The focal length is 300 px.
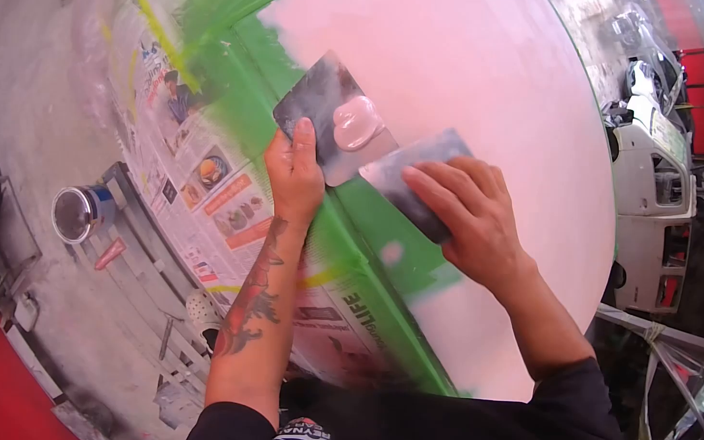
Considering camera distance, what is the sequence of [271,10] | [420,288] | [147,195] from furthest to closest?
[147,195]
[420,288]
[271,10]

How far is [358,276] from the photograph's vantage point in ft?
1.350

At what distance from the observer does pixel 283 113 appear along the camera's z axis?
0.930 ft

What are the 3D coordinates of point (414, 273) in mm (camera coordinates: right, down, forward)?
(92, 79, 431)

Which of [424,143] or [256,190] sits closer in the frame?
[424,143]

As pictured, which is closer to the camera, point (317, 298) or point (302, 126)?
point (302, 126)

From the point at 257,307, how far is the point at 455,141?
0.916 feet

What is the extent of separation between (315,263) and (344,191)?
4.15 inches

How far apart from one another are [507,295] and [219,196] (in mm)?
416

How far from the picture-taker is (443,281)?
1.498ft

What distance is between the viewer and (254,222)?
16.52 inches

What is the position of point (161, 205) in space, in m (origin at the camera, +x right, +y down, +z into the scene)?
(-0.501, -0.030, 0.666)

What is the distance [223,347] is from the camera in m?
0.280

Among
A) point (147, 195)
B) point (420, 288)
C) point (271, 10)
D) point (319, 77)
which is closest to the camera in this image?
point (319, 77)

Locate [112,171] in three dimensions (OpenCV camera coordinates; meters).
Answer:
(-0.840, -0.152, 0.780)

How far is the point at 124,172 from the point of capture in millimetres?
798

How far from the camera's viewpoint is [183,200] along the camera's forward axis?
0.530 meters

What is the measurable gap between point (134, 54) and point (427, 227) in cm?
58.2

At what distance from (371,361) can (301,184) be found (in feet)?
1.121

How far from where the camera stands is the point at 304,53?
1.168 feet

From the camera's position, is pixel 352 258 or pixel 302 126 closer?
pixel 302 126

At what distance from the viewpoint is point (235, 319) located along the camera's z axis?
0.294 metres

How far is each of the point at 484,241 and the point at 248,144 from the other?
0.297 metres
